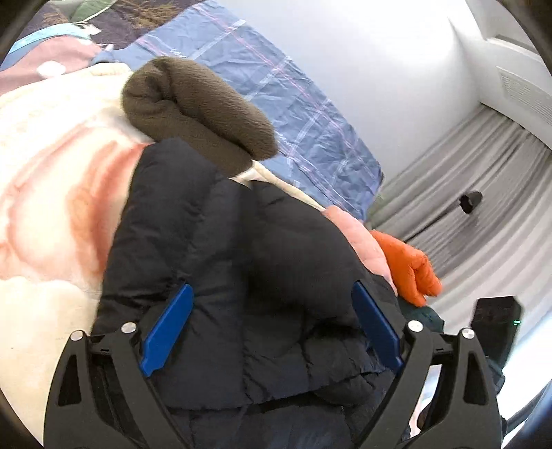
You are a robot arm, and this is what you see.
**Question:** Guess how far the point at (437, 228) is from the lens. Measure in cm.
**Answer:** 110.8

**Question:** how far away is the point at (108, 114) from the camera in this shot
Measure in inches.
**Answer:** 7.7

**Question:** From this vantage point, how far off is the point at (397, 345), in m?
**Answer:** 0.061

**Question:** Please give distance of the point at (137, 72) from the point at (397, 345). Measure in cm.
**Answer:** 35.2

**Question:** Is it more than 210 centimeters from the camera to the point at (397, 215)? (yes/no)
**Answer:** No

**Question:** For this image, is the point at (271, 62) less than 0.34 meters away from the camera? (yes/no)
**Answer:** No

